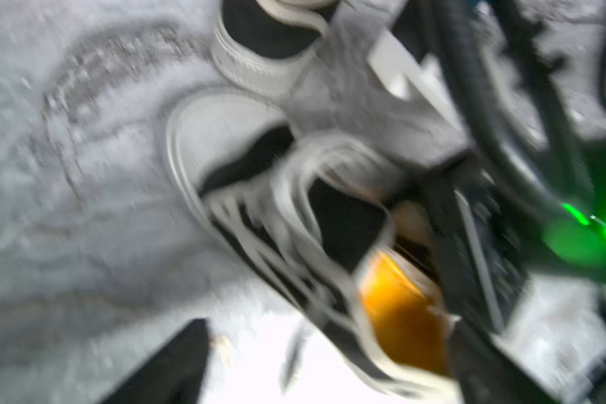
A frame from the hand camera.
Check whether the shoe seen at (x=271, y=29) sits less than 70 millimeters away from the jaw tips.
No.

